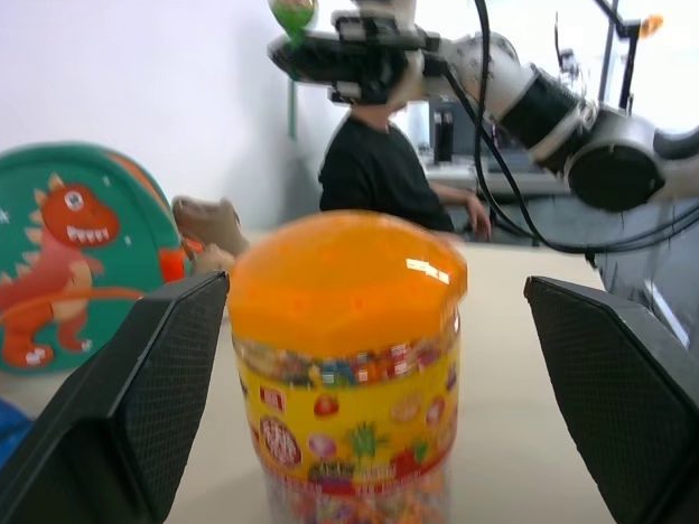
Q1. What's the distance to the surface at (x=652, y=364) from the camera position, in centimetres? Number only.
A1. 6.3

Q2. Checking: how far is the surface at (x=138, y=484) from my camera right now, in centimetres? Number only.
A2. 6.2

Q3. The surface at (x=538, y=130) is how far from the camera, in centimetres? Number only.
A3. 35.1

Q4. i need the depth for the surface at (x=651, y=475)
[centimetres] Number only.
A4. 6.2

Q5. How far is the surface at (x=523, y=142) from where the picture was taken, in centimetres? Number only.
A5. 36.5

Q6. Compute the depth of the surface at (x=174, y=375) in camera coordinates. [centimetres] Number only.
A6. 7.0

Q7. How far is the surface at (x=430, y=87) from where the picture was taken, in centimetres? Number only.
A7. 35.7

Q8. How far from the surface at (x=652, y=364) is the surface at (x=523, y=142), in centimetres? Number only.
A8. 33.9

